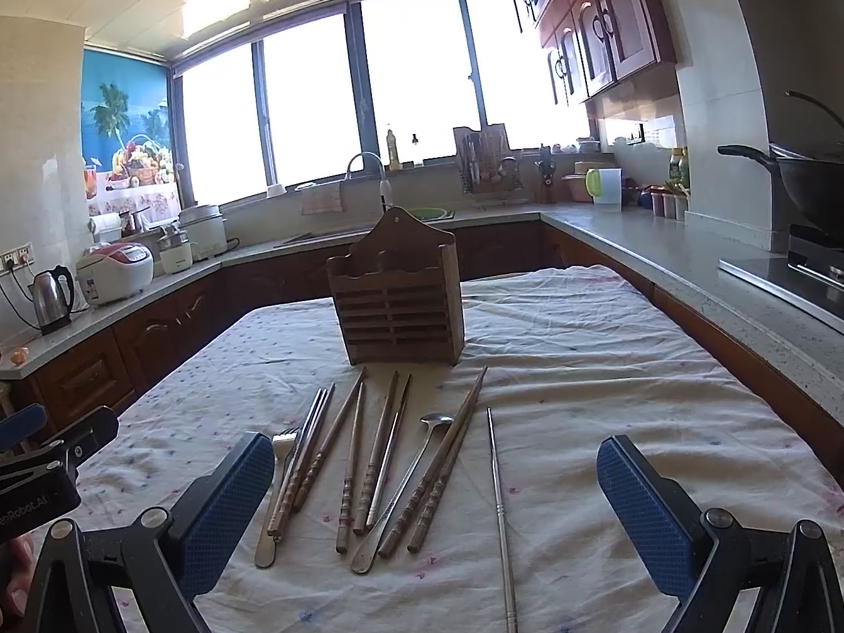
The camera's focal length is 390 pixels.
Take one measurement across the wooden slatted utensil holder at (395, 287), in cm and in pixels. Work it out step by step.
Actual size: about 19.0 cm
Edge pixels: (386, 211), (402, 361)
Apparent size = sqrt((402 - 386)^2 + (361 - 211)^2) = 151 px
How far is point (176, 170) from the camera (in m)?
2.036
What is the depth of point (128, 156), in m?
1.569
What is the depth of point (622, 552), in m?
0.178
